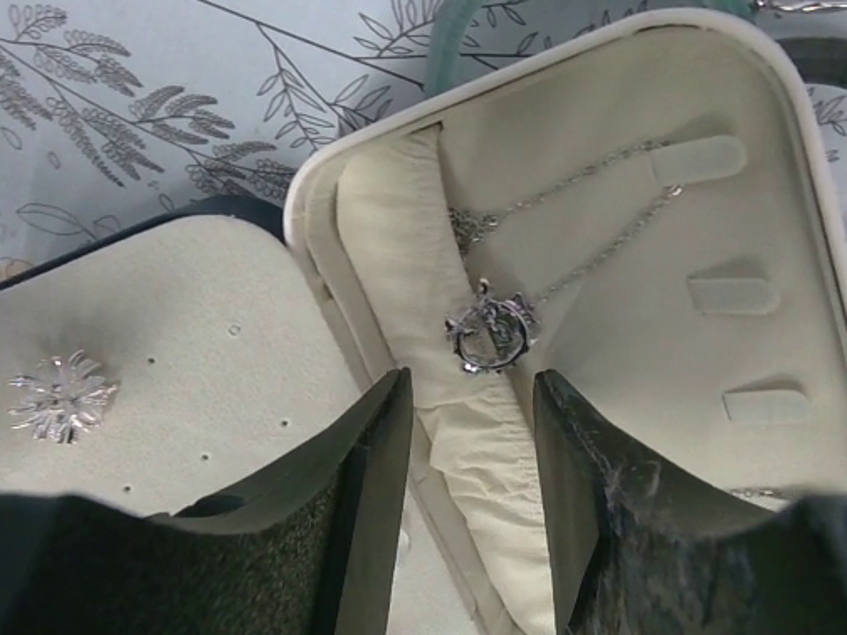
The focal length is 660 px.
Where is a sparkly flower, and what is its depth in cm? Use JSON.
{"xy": [64, 402], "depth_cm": 14.4}
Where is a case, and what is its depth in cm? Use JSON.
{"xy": [715, 340], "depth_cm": 13.1}
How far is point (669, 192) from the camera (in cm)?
12.2
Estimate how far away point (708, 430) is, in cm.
14.0
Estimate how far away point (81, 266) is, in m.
0.142
